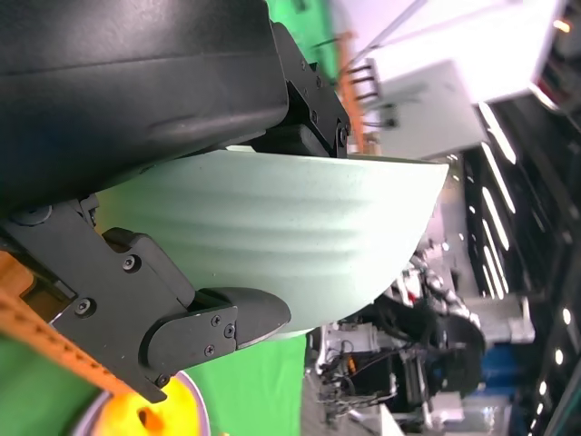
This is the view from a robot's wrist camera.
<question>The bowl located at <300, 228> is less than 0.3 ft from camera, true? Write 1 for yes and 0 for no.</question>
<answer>0</answer>
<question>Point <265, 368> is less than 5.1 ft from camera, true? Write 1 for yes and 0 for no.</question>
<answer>1</answer>
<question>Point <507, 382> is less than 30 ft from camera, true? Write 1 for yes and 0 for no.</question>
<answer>1</answer>
